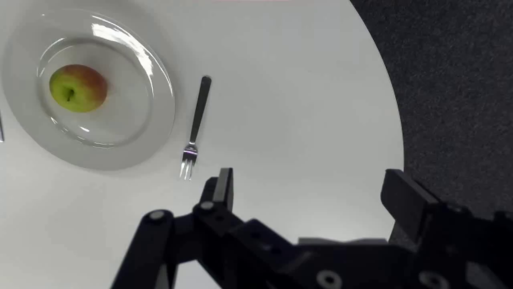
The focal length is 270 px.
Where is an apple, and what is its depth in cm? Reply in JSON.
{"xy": [78, 88], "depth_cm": 37.3}
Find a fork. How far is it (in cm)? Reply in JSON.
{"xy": [195, 129], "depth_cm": 47.4}
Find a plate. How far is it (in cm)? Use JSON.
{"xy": [164, 108], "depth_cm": 44.4}
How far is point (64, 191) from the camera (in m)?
0.518
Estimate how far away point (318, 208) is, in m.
0.562
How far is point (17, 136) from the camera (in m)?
0.469
